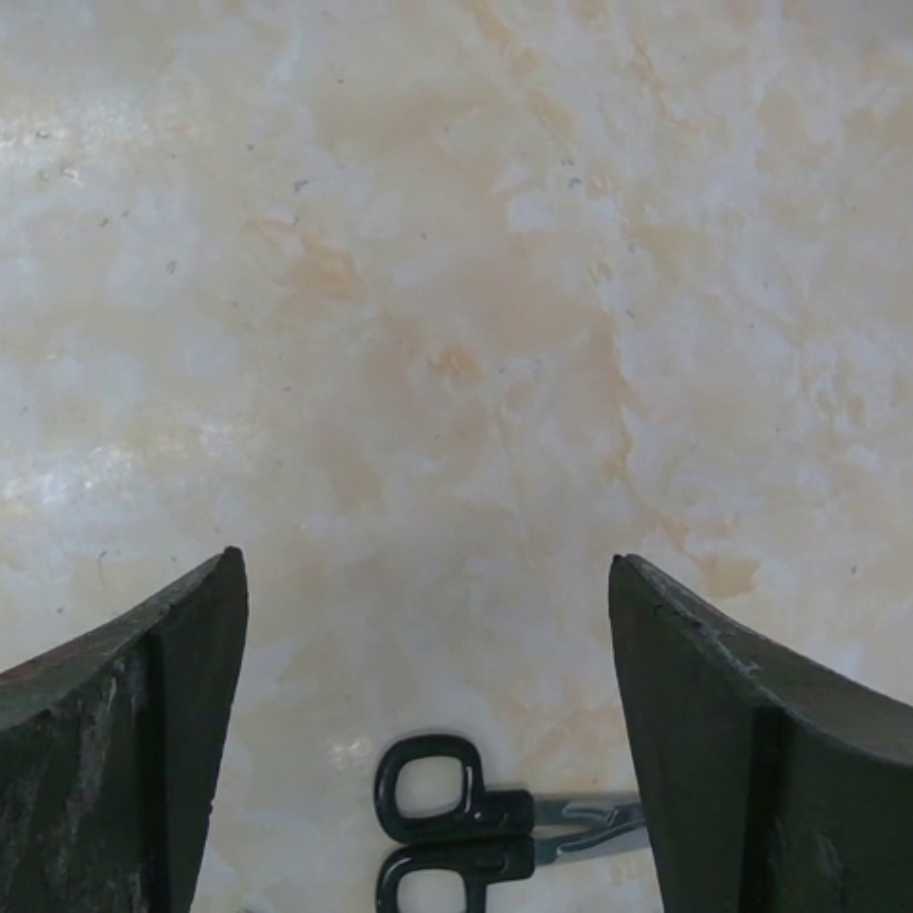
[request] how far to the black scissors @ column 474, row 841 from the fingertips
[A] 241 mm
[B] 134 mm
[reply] B
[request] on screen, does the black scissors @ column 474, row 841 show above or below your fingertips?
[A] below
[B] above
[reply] A
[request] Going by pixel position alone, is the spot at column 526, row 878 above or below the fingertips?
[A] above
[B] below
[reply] B
